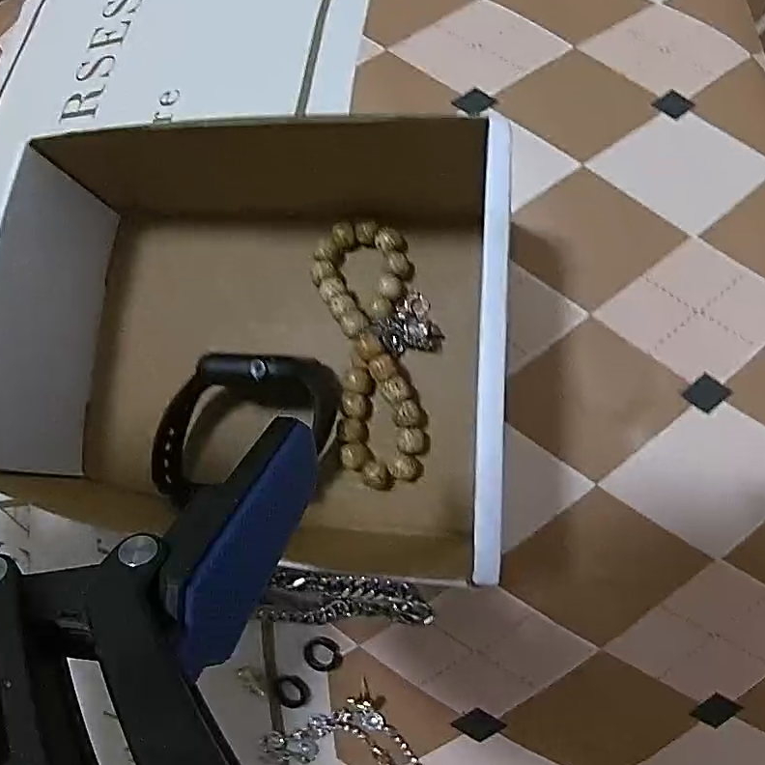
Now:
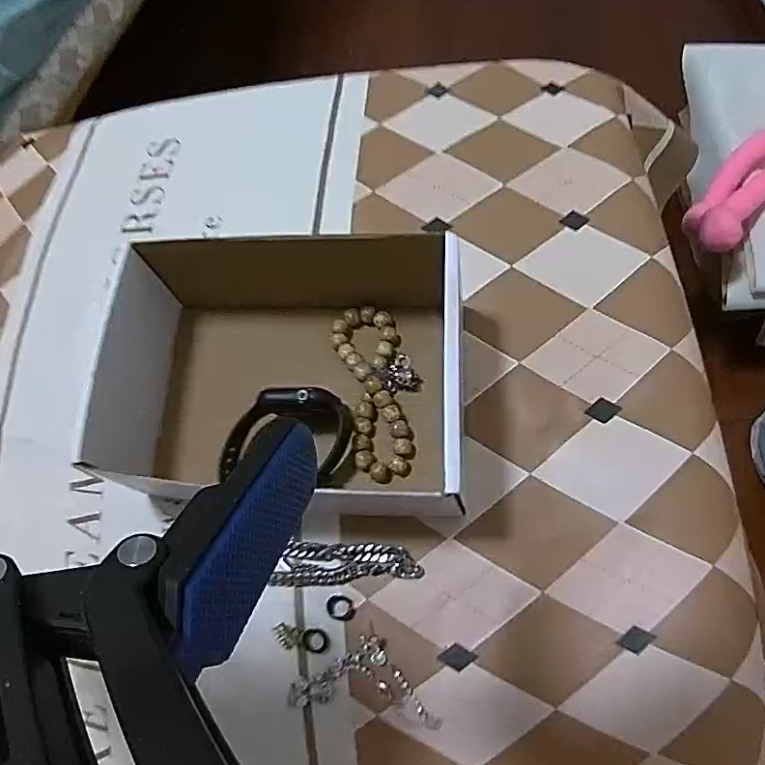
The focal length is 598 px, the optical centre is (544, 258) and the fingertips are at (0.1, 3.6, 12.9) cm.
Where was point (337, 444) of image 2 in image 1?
[315, 434]
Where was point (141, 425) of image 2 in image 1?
[60, 384]
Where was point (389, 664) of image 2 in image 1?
[388, 727]
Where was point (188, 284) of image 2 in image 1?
[124, 187]
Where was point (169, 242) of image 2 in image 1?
[90, 134]
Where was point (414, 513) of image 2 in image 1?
[428, 541]
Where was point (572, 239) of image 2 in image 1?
[670, 131]
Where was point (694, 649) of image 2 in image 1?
out of view
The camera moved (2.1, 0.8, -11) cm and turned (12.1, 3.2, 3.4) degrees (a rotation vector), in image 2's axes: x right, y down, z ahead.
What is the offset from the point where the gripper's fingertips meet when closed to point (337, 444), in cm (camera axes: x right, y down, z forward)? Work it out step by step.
Same point in image 1: (315, 434)
Lens distortion: large, but it has little effect on this depth
With the camera's turn undone = (315, 434) rotated by (-12.1, -3.2, -3.4) degrees = (268, 606)
Parallax in y = 606 - 444 = 162 px
Pixels from centre = 606 - 258 = 348 px
Depth = (focal length × move down - pixels from centre × move ahead) / parallax = (598 × 0.8 - 348 × (-11)) / 162 = (478.4 - (-3828)) / 162 = 4306.4 / 162 = 26.6 cm
Right of the camera ≈ -10.0 cm
Down from the camera ≈ 9.0 cm
Offset = (right, down, depth) - fingertips = (-10.0, 9.0, 26.6) - (0.1, 3.6, 12.9) = (-10.1, 5.4, 13.7) cm
Between the fingers? no
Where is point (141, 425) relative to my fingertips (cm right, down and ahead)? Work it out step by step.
Same point in image 1: (60, 384)
Lens distortion: too large to triangulate
Depth by eye ≈ 25.5 cm
Right of the camera ≈ -21.4 cm
Down from the camera ≈ 8.8 cm
Offset = (right, down, depth) - fingertips = (-21.4, 8.8, 25.5) - (0.1, 3.6, 12.9) = (-21.5, 5.2, 12.6) cm
Between the fingers? no
